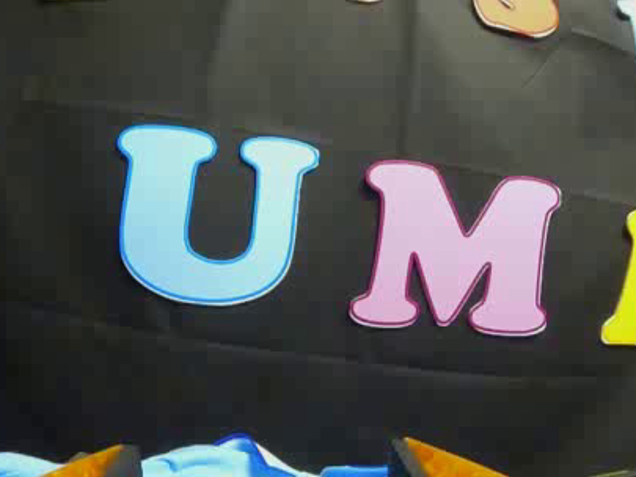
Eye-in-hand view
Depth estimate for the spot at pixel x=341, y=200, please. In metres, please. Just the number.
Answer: 0.847
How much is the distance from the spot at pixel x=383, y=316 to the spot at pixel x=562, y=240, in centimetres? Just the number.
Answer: 37.2
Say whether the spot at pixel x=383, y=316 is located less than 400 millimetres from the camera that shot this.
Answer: nope
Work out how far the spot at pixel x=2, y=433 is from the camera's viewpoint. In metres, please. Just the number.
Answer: 0.742
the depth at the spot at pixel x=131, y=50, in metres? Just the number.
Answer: 0.800
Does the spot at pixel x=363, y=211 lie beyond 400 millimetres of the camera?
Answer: yep
